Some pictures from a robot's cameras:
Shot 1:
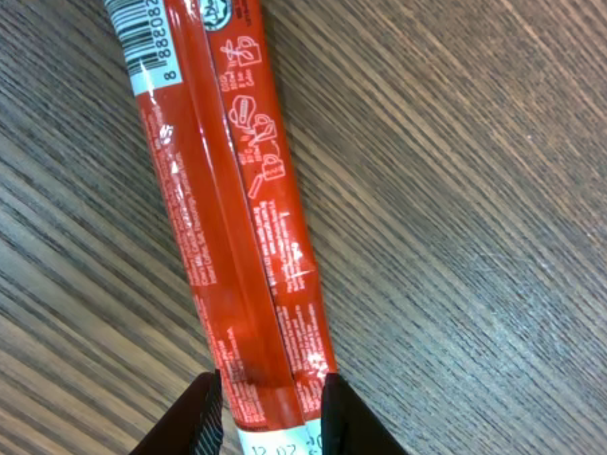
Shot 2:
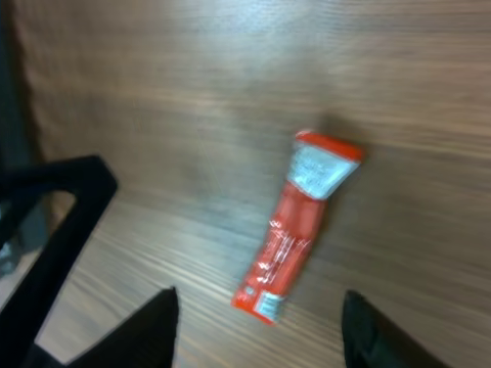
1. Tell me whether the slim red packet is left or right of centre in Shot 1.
left
